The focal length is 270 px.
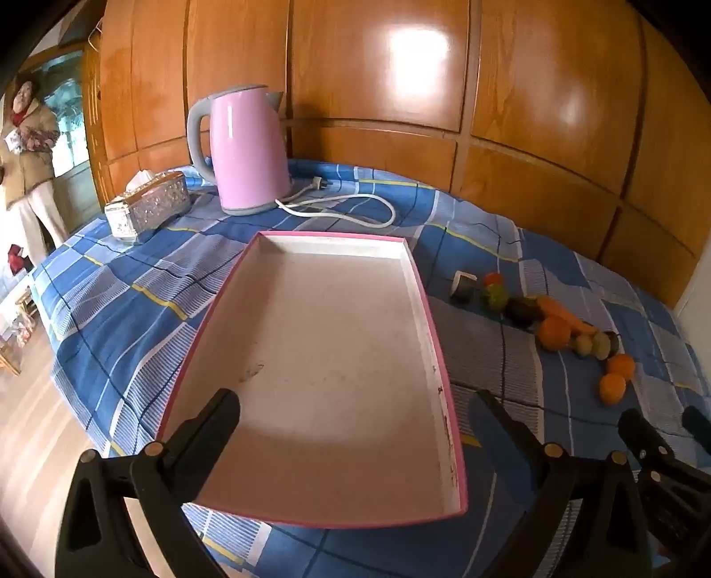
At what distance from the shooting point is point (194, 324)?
24.0cm

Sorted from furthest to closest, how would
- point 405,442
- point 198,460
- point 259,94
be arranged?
1. point 259,94
2. point 405,442
3. point 198,460

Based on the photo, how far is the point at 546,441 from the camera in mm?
162

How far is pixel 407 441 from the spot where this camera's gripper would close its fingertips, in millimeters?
77

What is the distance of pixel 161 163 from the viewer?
0.691 m

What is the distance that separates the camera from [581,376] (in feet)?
0.694

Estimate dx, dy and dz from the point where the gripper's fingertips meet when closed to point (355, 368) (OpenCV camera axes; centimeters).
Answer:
(0.3, 1.2, 8.3)

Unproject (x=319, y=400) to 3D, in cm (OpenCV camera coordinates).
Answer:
(-2.4, 6.6, 19.0)

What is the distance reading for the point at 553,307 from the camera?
0.881ft

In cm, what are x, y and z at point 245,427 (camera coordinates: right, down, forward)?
(-7.5, 8.2, 16.8)

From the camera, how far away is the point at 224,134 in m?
0.353

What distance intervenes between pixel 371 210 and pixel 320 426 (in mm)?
387

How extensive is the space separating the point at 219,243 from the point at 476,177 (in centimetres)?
48.3

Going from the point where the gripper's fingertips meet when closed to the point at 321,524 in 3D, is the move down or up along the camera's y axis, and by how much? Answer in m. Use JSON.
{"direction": "down", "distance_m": 0.074}

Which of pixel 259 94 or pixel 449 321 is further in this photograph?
pixel 259 94

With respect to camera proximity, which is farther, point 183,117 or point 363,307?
point 183,117

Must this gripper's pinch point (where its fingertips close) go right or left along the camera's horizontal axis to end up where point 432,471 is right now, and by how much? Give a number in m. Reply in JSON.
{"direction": "right", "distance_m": 0.052}

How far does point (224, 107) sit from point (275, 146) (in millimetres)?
124

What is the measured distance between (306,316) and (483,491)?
0.210m

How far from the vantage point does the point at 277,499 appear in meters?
0.133

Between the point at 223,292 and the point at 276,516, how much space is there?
0.638 ft

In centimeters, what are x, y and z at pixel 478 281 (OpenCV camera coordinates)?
(16.3, -3.7, 32.8)

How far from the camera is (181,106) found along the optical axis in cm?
52.9

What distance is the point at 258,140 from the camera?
14.84 inches

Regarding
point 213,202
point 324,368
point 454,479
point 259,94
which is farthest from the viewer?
point 213,202

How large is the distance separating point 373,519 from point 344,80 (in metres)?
0.659

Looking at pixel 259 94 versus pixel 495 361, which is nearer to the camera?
pixel 495 361
